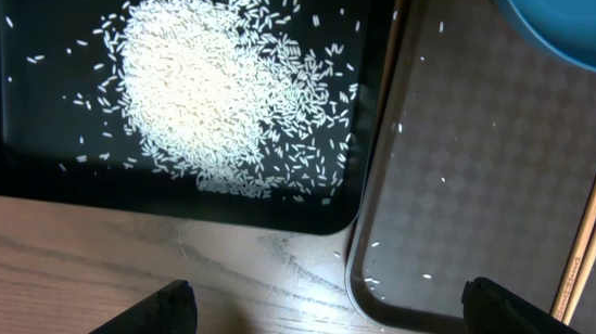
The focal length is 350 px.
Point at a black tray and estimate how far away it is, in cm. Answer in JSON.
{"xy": [482, 172], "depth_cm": 26.8}
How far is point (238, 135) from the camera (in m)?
0.256
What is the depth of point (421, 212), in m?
0.273
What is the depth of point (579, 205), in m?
0.277
